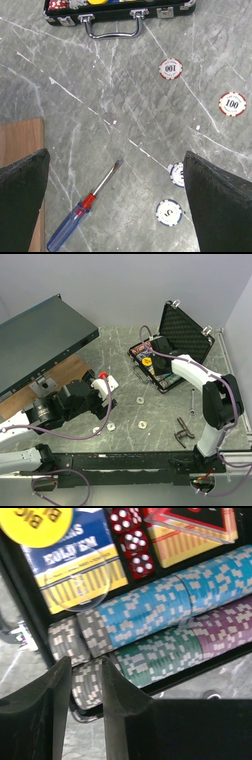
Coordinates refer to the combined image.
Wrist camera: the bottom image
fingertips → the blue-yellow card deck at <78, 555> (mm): 80
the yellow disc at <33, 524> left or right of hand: left
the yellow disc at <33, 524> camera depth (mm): 152
